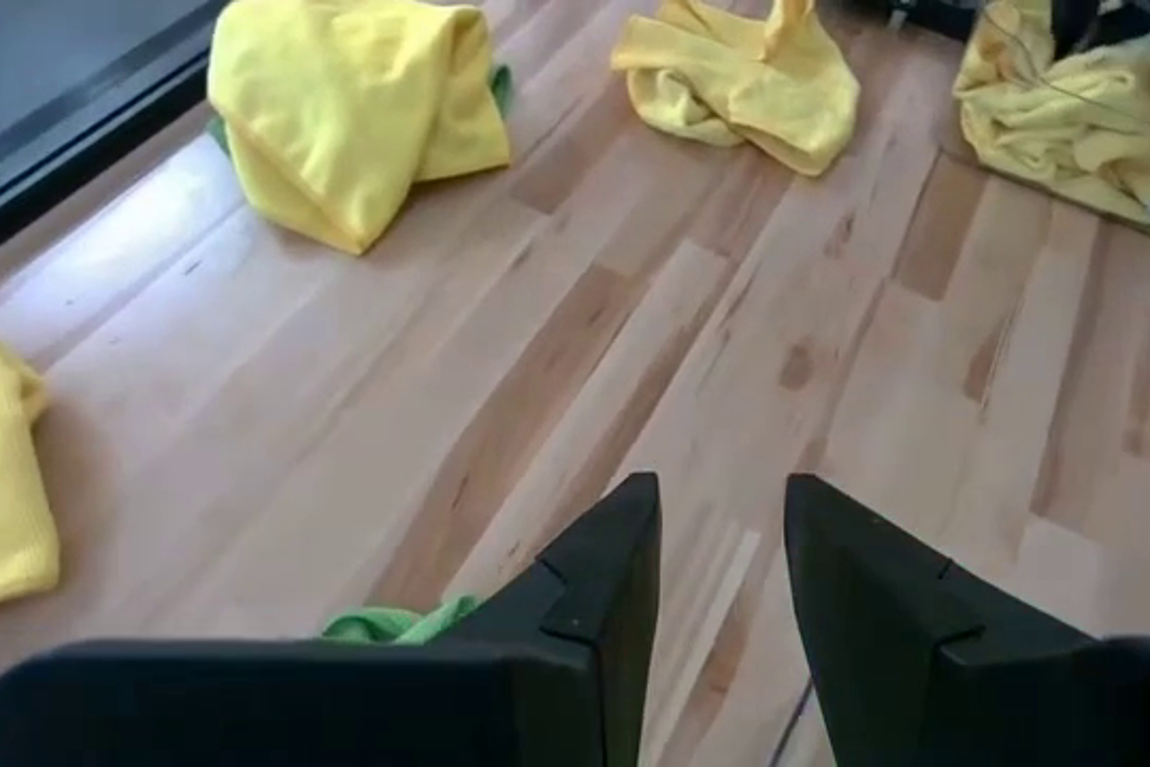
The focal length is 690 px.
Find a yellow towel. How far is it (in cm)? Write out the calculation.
Position in the image: (348, 77)
Edge pixels: (226, 126), (503, 126)
Size in the image = 503 − 226 = 277 px
Actual size ≈ 17.2 cm
Distance = focal length × actual size / size in the image = 690 × 17.2 / 277 = 42.8 cm
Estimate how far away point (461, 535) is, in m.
0.365
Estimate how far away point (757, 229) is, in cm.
49.1
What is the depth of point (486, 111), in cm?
49.1
